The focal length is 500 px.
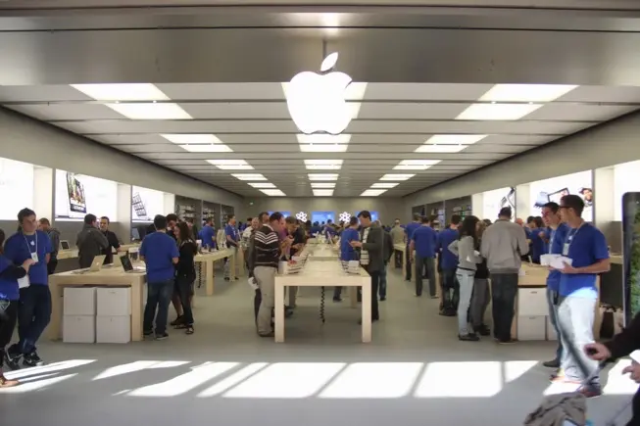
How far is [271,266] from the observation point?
246 inches

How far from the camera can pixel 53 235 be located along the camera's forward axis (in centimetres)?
823

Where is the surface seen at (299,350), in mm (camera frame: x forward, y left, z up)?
(5512, 229, -1526)

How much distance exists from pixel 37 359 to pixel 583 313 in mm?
4950

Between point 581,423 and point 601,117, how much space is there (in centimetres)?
799

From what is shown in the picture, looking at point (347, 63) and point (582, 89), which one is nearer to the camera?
point (347, 63)

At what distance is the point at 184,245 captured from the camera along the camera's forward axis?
676cm

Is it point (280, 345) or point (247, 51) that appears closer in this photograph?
point (247, 51)

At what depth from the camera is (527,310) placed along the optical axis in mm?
6004

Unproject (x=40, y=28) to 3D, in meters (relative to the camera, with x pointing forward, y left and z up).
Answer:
(3.78, 2.13, 1.40)

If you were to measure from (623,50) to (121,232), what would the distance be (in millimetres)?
12550

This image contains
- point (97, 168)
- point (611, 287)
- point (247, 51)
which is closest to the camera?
point (247, 51)

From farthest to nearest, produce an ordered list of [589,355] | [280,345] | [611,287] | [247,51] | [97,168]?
[97,168] → [611,287] → [280,345] → [247,51] → [589,355]

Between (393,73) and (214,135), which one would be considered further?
(214,135)

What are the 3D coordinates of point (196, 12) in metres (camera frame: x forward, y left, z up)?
(3.16, 0.79, 1.28)

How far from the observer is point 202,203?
69.5ft

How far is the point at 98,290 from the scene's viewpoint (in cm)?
582

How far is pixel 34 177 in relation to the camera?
30.7ft

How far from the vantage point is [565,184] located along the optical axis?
1142cm

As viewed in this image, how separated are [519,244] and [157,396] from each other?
404 centimetres

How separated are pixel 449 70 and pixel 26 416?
4580mm

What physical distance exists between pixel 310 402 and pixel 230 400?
62 centimetres

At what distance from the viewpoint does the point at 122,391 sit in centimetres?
407
